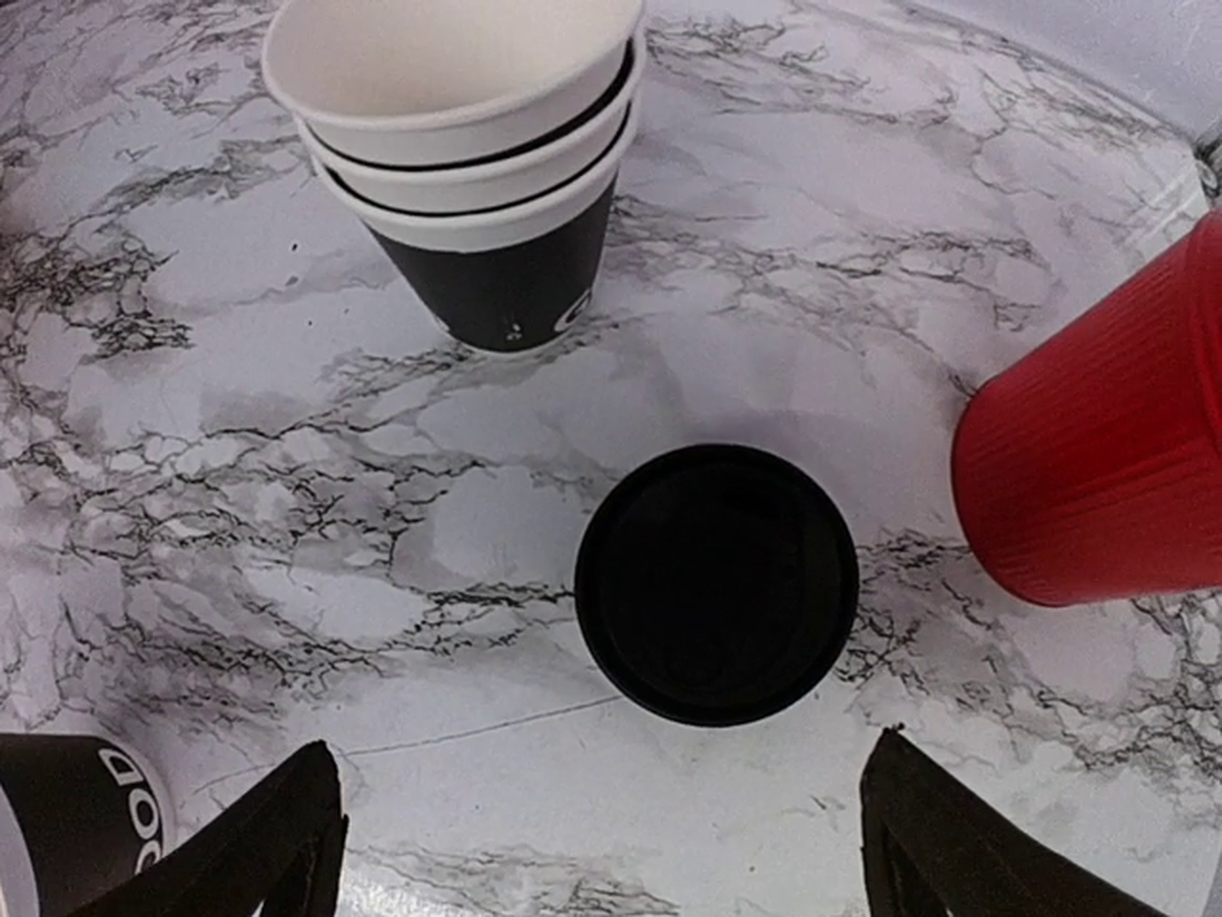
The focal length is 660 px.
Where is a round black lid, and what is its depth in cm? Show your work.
Pixel: (715, 562)
Edges: (577, 585), (856, 585)
Apparent size = 856 - 577 = 279 px
Physical size: about 8.6 cm
Depth = focal length * physical size / apparent size = 660 * 8.6 / 279 = 20.3 cm
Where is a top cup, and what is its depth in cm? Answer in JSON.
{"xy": [396, 81], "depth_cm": 12.5}
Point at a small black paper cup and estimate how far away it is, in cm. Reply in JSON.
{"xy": [503, 276], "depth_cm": 17.8}
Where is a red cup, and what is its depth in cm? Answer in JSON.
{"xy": [1089, 449], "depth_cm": 15.9}
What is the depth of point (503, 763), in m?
0.21
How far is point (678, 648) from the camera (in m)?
0.19
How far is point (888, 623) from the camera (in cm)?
22.5
